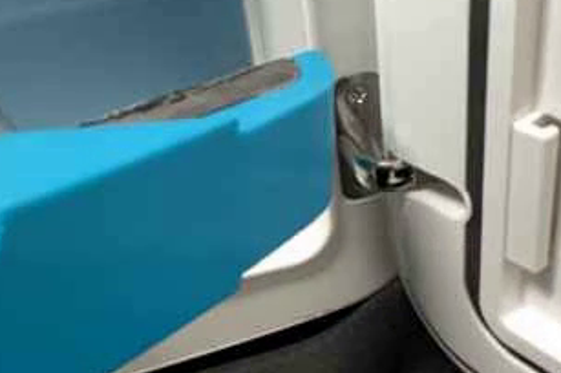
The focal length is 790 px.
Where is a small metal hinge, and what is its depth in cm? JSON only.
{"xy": [371, 169], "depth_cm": 18.5}
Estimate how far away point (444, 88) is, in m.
0.161
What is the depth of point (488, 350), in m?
0.186
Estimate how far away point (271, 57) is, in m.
0.241
